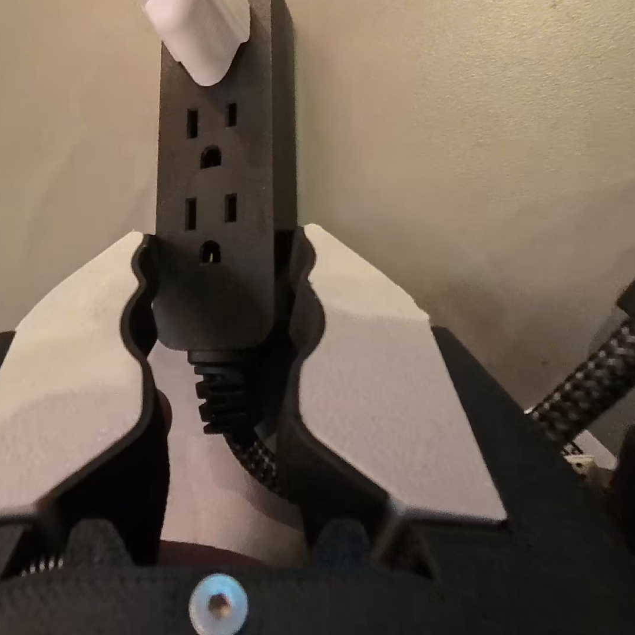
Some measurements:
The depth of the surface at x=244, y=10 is 12.7 centimeters.
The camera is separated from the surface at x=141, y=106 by 16.8 centimeters.
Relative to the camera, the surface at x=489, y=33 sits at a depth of 14.1 centimeters.
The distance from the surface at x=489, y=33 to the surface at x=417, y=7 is 2.3 centimeters.
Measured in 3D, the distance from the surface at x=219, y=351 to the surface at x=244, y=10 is 9.7 centimeters.
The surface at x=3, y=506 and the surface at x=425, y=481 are 5.6 centimeters apart.
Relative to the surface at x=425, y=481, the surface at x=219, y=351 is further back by 5.8 centimeters.
